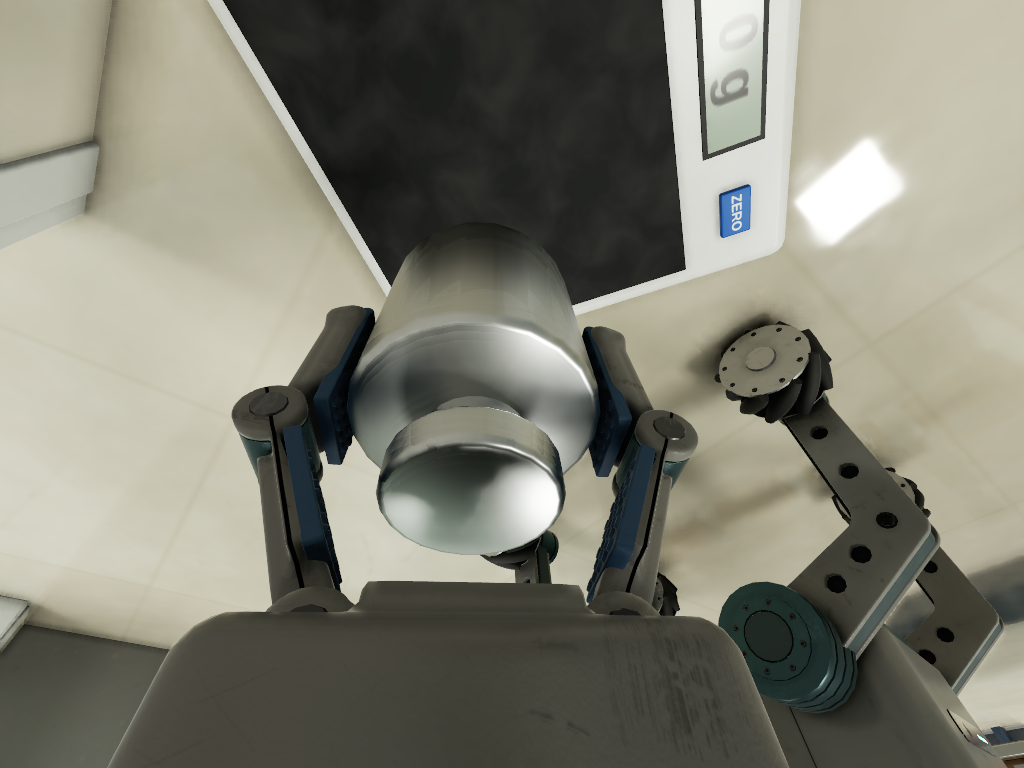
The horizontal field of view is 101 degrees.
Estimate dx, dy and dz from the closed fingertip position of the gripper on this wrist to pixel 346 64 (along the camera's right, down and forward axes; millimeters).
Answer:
(-105, -217, 158)

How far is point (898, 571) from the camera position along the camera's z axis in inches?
13.57

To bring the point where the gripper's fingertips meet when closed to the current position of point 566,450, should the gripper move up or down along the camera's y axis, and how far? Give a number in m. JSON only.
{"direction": "down", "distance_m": 0.025}

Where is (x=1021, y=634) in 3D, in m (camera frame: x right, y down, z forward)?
(1.476, 0.726, 1.221)

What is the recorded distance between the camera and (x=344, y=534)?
775 millimetres

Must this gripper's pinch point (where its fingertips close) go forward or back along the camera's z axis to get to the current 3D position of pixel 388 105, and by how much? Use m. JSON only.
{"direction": "forward", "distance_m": 0.174}

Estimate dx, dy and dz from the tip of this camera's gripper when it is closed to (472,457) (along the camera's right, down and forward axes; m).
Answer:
(0.003, 0.021, -0.053)

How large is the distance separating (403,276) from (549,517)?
0.082m

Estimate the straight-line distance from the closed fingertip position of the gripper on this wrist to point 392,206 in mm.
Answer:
277

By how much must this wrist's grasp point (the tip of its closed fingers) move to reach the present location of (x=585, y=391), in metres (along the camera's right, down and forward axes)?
(0.029, 0.008, -0.030)

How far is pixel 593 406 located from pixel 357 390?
0.059m

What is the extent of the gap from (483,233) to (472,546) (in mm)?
94

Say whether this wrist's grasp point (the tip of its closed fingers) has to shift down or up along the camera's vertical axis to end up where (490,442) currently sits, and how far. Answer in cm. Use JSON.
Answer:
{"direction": "down", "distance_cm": 1.7}

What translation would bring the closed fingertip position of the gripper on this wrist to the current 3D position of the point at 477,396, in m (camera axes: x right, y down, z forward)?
(0.002, 0.009, -0.034)

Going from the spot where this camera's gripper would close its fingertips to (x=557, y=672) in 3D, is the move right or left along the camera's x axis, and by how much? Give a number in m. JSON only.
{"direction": "right", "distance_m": 0.016}

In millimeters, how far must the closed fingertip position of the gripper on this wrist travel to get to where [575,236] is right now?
280

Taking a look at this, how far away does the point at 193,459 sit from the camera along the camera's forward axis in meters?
0.633

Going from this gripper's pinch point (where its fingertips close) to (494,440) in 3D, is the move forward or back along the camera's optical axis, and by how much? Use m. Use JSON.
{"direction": "back", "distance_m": 0.055}

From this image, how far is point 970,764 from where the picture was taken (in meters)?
0.310

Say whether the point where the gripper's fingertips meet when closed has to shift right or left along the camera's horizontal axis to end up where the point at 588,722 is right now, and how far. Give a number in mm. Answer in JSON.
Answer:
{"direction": "right", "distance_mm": 19}
